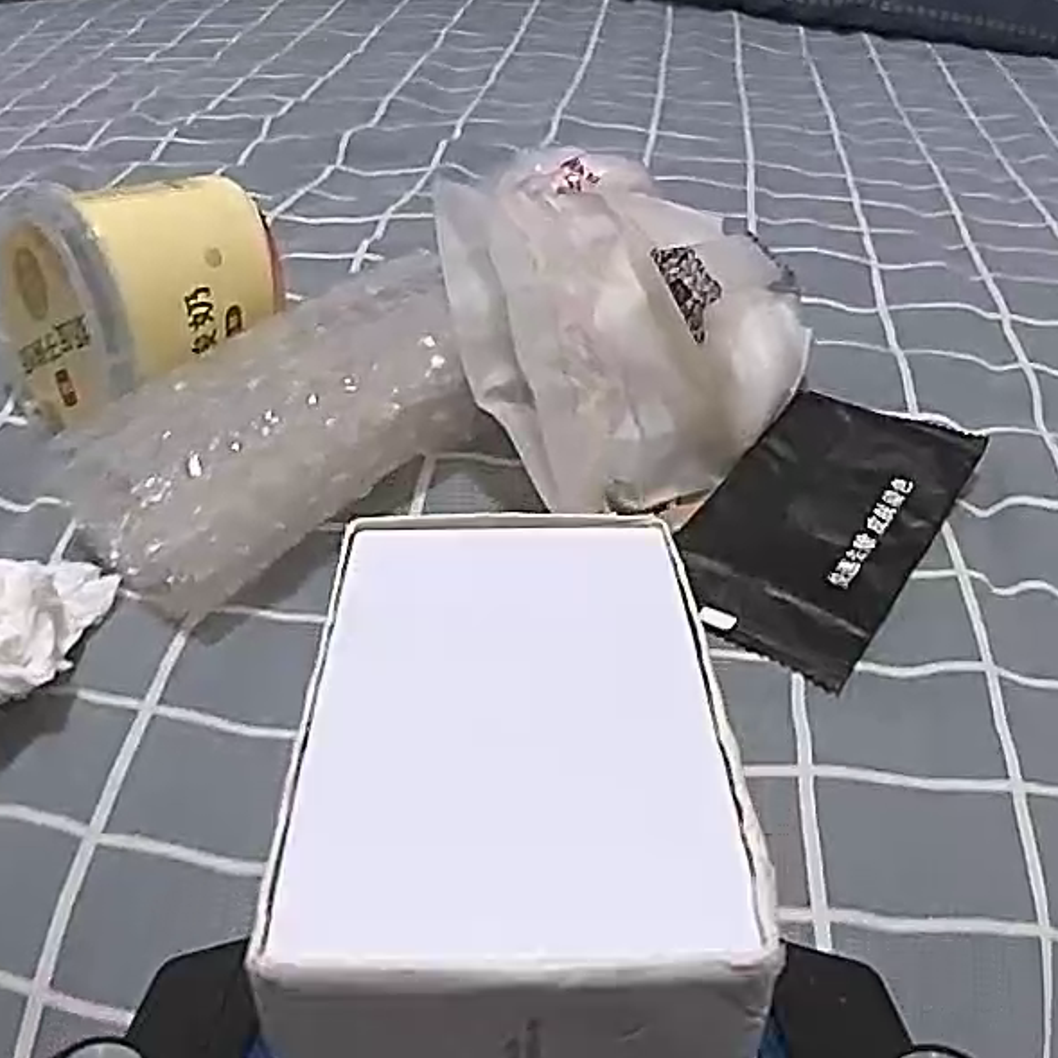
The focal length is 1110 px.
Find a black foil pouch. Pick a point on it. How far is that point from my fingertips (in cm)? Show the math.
Where the fingertips would meet: at (537, 902), depth ≈ 12.9 cm
Black foil pouch: at (816, 532), depth ≈ 29.2 cm
Ahead = object depth − fingertip depth = 29.2 − 12.9 = 16.3 cm
Right of the fingertips ≈ 7.6 cm
Down from the fingertips ≈ -5.4 cm
Total distance = √(ahead² + right² + down²) = √(16.3² + 7.6² + (-5.4)²) = 18.8 cm
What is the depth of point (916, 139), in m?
0.566
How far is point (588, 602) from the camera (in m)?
0.114
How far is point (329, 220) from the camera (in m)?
0.435
